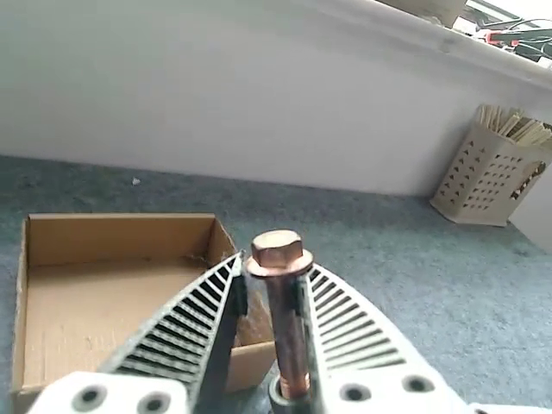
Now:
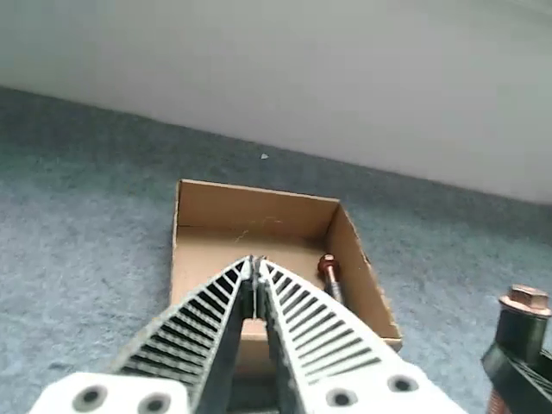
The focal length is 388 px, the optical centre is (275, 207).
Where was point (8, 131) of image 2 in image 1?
out of view
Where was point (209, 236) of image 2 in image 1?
[72, 274]
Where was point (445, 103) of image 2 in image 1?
[306, 113]
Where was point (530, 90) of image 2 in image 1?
[375, 96]
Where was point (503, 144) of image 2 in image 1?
[362, 146]
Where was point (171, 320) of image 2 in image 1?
on the gripper
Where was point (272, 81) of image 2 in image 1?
[133, 103]
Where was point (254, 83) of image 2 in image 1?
[112, 106]
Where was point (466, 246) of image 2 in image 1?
[342, 241]
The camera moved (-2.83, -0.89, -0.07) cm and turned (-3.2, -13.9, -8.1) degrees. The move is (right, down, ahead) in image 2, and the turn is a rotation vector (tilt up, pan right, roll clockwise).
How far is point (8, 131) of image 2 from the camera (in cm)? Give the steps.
Same point in image 1: out of view, so can't triangulate
Depth by eye ≈ 39.2 cm
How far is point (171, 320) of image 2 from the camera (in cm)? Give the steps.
Same point in image 1: it moves with the camera, so can't triangulate
Depth by eye ≈ 9.7 cm
